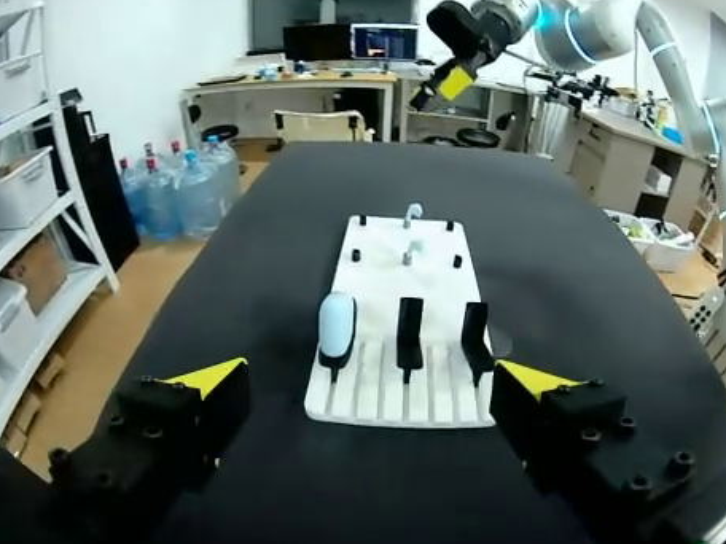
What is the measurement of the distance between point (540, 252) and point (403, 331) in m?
0.262

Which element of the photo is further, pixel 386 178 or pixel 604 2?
pixel 386 178

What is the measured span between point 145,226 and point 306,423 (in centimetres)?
193.5

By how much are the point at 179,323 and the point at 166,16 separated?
2.623 meters

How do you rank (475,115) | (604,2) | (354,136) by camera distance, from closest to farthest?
1. (604,2)
2. (354,136)
3. (475,115)

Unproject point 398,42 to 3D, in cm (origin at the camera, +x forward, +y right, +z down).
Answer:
(217.4, 27.8, -179.6)

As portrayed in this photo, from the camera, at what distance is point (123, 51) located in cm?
136.3

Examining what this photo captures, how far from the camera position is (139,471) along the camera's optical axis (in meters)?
0.047

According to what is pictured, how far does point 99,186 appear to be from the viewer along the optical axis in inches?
49.41

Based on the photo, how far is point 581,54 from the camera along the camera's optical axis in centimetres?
34.7

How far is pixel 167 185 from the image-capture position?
59.84 inches

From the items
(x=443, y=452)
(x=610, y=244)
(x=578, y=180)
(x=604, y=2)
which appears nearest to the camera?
(x=443, y=452)

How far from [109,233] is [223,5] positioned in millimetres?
2380

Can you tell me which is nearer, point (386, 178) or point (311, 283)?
point (311, 283)

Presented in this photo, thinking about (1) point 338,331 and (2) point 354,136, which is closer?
(1) point 338,331

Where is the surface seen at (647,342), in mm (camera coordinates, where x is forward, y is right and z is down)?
(282, 330, 93)

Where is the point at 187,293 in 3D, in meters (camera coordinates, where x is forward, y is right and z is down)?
(0.353, -0.204, 0.029)

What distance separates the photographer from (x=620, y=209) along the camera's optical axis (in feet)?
5.156

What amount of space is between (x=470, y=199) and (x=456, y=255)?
195mm

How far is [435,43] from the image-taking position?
2327 millimetres

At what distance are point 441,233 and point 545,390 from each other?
1.238ft

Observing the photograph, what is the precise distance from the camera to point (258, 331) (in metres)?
0.316

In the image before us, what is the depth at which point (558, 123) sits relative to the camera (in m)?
2.163
